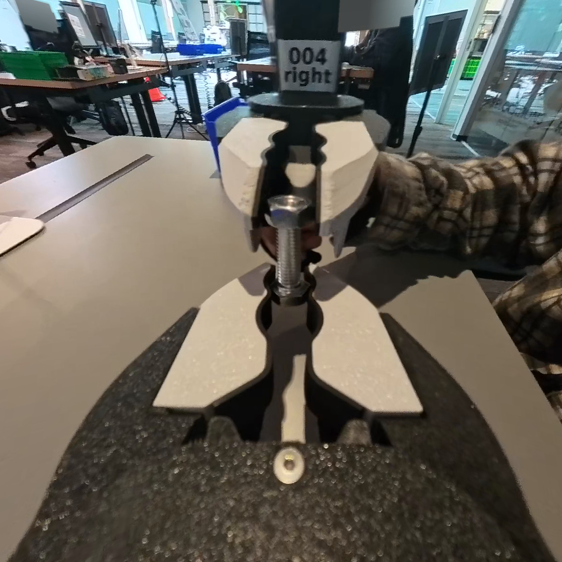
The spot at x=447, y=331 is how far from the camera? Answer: 0.242 meters
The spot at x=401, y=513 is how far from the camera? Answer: 0.042 meters
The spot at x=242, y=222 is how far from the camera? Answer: 0.393 meters
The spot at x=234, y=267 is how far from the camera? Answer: 0.314 meters
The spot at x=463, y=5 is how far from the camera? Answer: 3.702 meters
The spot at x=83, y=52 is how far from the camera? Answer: 2.327 meters
